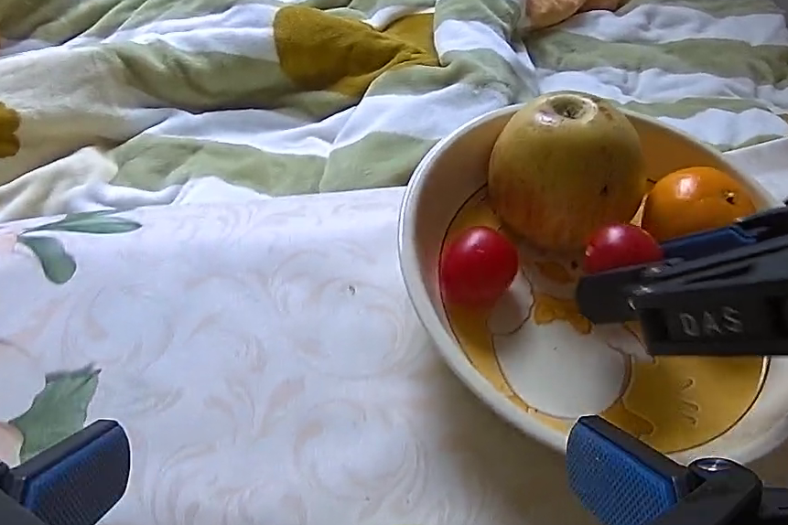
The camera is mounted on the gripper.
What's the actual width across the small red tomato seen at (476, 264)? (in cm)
About 3.2 cm across.
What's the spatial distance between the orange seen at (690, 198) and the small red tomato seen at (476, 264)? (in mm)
Just about 97 mm.
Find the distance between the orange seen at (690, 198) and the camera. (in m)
The orange seen at (690, 198) sits about 0.260 m away.
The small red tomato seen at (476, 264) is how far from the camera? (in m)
Estimated at 0.264 m.
